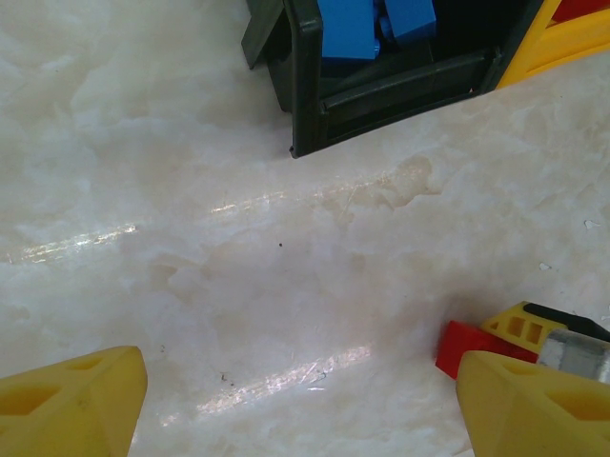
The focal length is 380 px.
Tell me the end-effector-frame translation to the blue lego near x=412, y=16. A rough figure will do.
2 inches right; 3 inches up; 5 inches forward
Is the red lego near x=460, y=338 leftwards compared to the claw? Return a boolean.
false
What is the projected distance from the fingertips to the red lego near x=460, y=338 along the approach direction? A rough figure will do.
4 inches
